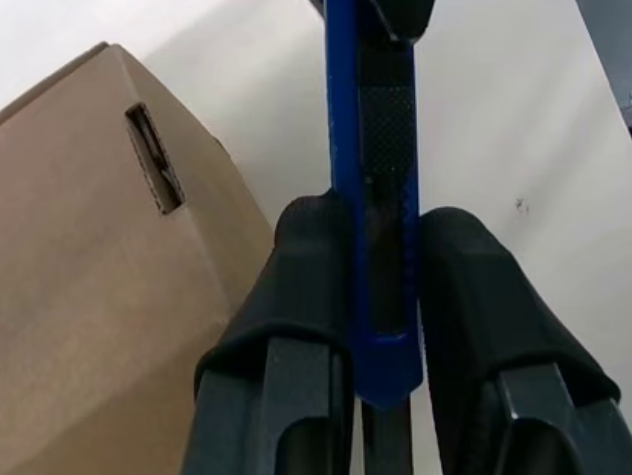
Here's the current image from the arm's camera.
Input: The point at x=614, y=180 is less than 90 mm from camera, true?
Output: no
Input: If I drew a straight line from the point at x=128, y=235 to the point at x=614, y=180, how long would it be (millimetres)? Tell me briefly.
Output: Roughly 126 mm.
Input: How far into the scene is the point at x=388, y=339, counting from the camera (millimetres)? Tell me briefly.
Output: 94 mm from the camera.
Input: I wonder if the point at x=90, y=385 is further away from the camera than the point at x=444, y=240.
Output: yes
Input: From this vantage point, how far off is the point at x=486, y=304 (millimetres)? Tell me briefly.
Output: The camera is 68 mm from the point at x=486, y=304.
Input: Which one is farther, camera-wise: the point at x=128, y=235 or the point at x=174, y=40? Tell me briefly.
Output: The point at x=174, y=40 sits farther back.
